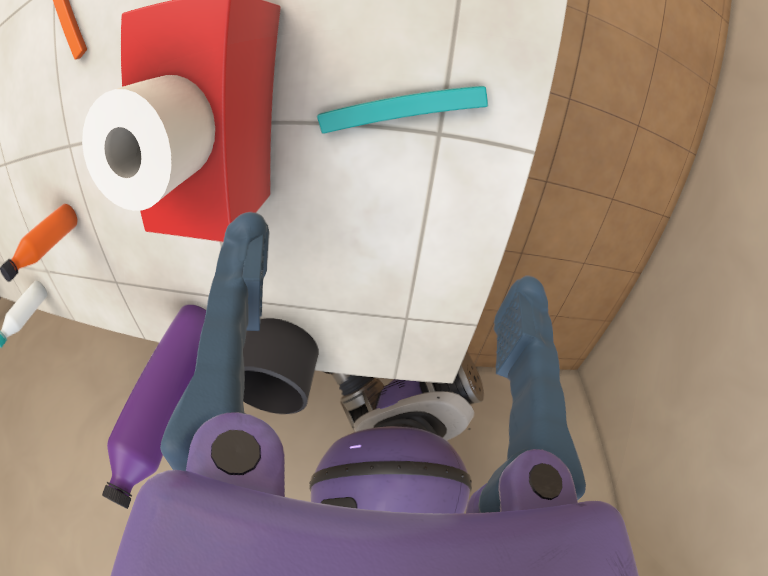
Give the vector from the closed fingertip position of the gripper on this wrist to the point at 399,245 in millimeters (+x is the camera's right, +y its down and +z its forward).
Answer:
(13, -36, 198)

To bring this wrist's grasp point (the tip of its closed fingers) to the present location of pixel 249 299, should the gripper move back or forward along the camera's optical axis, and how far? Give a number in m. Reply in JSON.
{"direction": "back", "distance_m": 0.039}

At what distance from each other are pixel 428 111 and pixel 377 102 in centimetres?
4.1

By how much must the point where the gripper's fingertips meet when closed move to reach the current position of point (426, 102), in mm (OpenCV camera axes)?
(31, -140, 97)

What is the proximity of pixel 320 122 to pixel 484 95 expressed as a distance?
0.14m

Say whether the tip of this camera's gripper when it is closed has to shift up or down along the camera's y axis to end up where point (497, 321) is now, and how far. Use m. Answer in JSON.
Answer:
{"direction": "down", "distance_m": 0.021}

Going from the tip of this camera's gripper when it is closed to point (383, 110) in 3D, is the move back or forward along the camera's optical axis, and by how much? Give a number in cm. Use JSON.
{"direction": "forward", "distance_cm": 10.4}

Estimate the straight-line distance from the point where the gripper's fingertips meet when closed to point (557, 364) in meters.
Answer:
0.07

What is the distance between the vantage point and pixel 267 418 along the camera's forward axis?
1.30 m

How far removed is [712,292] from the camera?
0.77 meters

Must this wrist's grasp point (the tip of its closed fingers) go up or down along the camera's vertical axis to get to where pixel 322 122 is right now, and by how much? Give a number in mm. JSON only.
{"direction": "up", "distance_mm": 130}

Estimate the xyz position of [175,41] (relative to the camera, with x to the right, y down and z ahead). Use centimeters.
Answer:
(-12.9, -15.3, 13.6)

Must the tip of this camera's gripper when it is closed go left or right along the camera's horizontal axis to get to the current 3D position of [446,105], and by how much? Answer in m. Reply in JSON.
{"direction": "right", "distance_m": 0.047}

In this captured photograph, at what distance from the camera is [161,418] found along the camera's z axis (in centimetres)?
28.8

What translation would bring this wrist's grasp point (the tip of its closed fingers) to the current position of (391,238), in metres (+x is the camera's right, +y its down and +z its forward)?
(0.004, -0.043, 0.193)

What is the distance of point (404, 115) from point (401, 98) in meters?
0.01

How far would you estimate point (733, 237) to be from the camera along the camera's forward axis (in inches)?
26.23

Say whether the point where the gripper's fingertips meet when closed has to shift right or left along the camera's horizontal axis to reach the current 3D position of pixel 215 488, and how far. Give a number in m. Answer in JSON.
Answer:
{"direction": "left", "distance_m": 0.026}

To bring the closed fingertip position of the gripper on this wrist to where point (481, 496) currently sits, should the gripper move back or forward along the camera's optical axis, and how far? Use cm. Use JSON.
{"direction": "back", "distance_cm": 6.7}

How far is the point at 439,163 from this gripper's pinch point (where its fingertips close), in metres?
0.18
